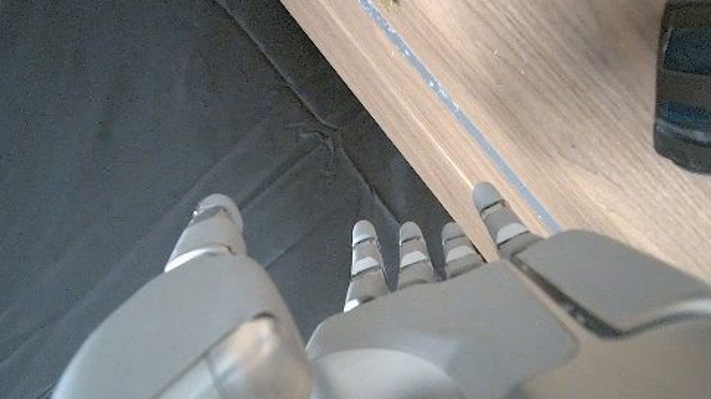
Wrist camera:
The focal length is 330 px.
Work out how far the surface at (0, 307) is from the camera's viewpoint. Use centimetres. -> The camera is 59.7 cm from the surface at (0, 307).
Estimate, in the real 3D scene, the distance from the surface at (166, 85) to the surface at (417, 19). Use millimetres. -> Close to 551 mm.
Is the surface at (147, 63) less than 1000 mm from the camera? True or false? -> true
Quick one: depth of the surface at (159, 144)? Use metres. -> Roughly 0.614 m.
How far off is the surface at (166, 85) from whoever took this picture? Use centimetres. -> I'd estimate 63.2 cm.
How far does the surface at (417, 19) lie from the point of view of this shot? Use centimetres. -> Maybe 26.5 cm.
